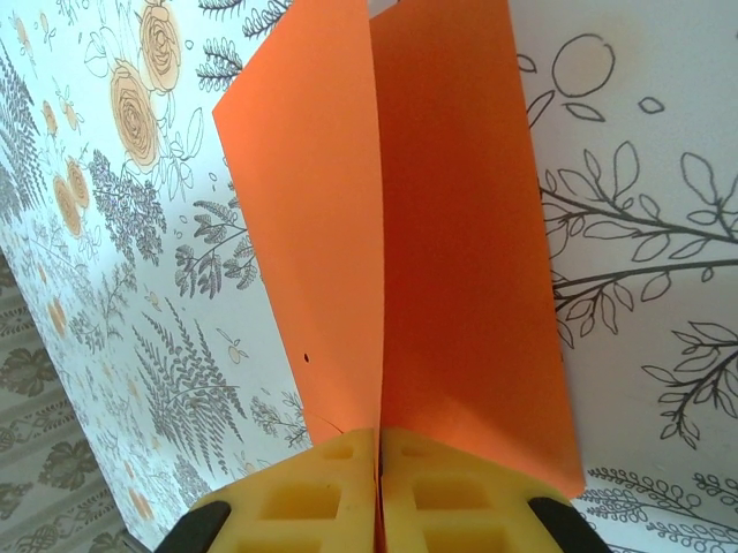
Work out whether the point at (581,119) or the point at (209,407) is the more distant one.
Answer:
the point at (209,407)
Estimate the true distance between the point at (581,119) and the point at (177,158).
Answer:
14.3 centimeters
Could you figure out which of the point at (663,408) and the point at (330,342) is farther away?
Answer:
the point at (330,342)
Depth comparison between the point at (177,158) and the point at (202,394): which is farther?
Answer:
the point at (202,394)
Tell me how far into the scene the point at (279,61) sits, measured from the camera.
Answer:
10.8 centimeters
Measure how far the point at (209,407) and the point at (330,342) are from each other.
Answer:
12.8 centimeters
